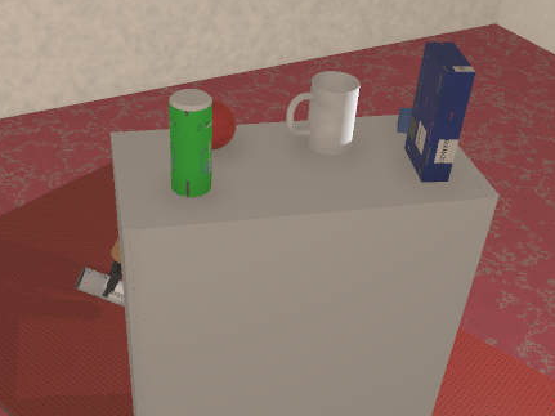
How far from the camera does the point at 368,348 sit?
1135 millimetres

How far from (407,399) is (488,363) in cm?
53.8

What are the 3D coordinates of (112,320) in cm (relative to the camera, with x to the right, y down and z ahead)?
(-39.2, 26.6, 173.3)

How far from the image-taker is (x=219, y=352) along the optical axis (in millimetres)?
1062

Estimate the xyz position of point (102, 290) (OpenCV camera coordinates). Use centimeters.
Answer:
(-39.7, 18.7, 165.4)

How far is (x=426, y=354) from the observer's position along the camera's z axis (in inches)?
46.39

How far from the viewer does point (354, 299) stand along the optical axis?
1064mm

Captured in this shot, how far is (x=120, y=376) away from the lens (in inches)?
62.71

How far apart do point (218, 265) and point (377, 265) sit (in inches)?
9.04

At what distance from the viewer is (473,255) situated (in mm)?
1069

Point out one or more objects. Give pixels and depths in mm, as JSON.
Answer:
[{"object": "mug", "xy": [329, 112], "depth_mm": 1035}, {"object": "can", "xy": [99, 286], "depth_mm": 1651}, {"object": "box", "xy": [438, 110], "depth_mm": 966}]

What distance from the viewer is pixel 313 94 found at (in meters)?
1.04

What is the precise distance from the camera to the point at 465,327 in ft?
9.22
